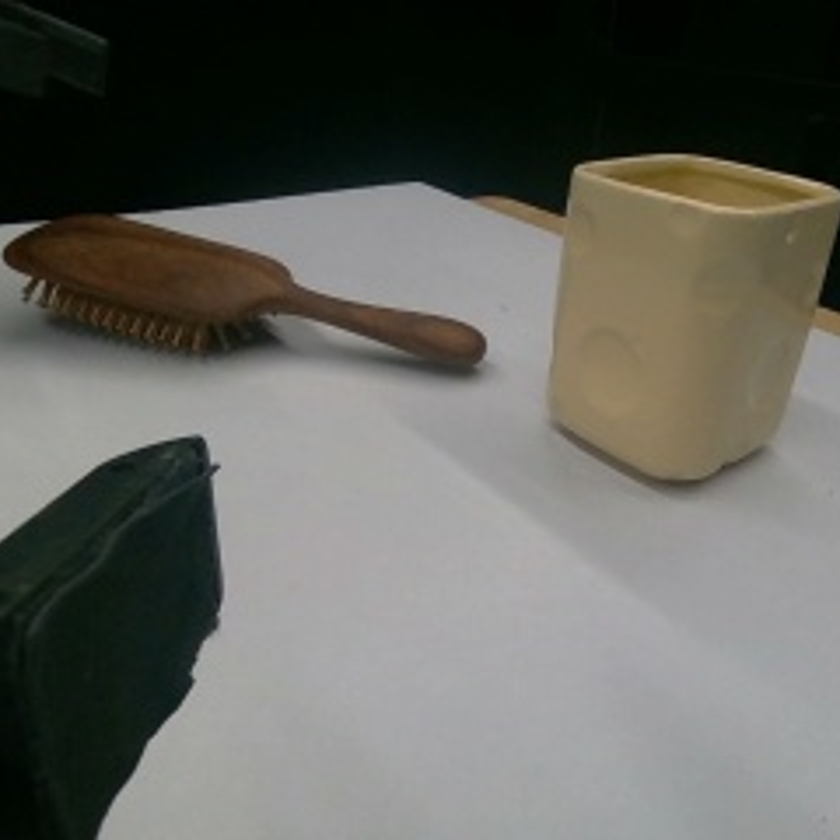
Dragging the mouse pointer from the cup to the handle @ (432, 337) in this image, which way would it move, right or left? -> left
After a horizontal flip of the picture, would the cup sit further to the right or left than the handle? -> left
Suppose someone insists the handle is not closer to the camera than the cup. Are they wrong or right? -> right
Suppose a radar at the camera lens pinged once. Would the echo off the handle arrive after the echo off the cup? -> yes
